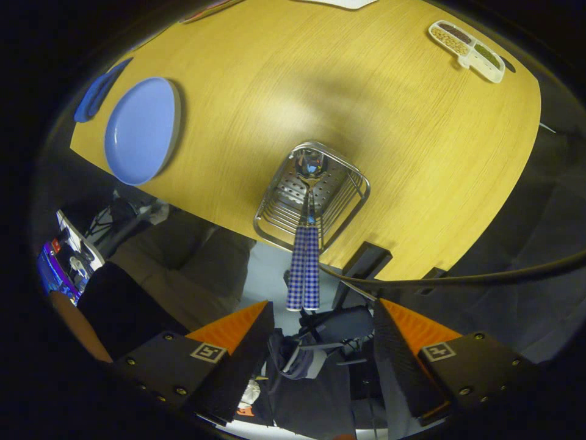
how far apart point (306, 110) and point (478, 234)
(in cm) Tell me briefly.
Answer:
About 38.6cm, straight-line.
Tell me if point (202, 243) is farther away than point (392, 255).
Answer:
yep
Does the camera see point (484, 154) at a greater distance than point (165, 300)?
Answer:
nope
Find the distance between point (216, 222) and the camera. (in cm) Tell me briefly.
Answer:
Somewhere near 31.3cm.
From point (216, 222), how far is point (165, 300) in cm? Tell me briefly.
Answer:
It comes to 20.9cm.
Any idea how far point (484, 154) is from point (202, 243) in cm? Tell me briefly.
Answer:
Approximately 68.5cm.
